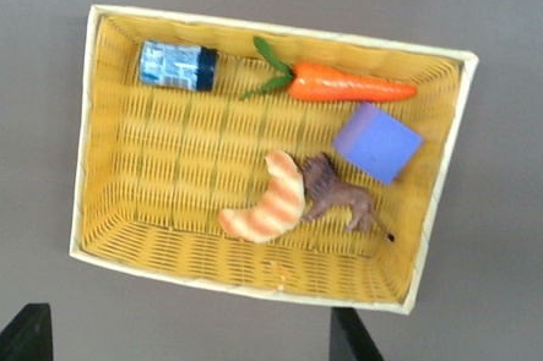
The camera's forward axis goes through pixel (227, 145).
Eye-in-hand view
<question>Assuming the axes x forward, y left, z up, what is the location of the croissant in inches relative to the camera?</question>
<answer>(21.2, -1.5, -3.5)</answer>
